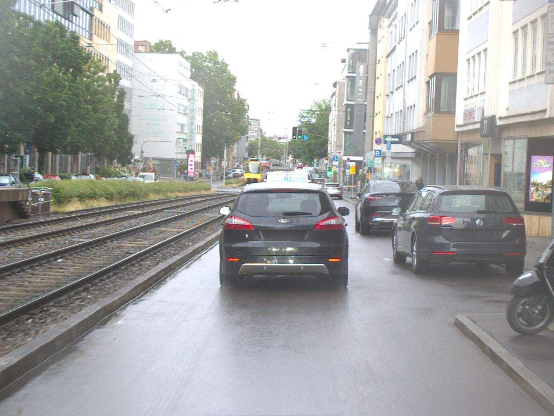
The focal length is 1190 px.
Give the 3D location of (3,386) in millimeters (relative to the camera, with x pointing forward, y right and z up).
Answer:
(8163, -1881, -1221)

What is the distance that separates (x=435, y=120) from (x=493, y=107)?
17000mm

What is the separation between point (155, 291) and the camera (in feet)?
52.1

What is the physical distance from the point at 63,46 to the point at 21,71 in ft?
41.4

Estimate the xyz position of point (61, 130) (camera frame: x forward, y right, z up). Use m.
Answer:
(79.12, -14.37, 5.15)

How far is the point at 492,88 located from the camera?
132 ft

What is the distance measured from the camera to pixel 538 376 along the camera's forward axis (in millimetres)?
8942

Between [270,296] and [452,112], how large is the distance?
1223 inches

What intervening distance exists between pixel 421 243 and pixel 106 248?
8.37 m

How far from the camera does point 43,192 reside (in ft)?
135

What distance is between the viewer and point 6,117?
66.6 meters

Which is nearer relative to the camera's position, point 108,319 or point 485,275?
point 108,319

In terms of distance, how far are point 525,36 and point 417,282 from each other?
18.9 metres

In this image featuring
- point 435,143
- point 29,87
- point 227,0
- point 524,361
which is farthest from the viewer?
point 29,87

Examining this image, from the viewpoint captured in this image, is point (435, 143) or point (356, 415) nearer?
point (356, 415)

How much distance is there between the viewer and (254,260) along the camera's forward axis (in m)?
15.5

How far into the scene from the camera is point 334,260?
15.5 meters

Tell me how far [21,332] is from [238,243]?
4.20 meters

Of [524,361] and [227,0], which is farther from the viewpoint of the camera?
[227,0]

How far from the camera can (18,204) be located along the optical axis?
36433 mm

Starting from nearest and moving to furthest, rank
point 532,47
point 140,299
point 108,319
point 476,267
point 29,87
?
point 108,319 < point 140,299 < point 476,267 < point 532,47 < point 29,87

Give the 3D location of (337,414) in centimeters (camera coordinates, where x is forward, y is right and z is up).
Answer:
(775, 40, -134)

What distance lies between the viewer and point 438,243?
62.0 ft
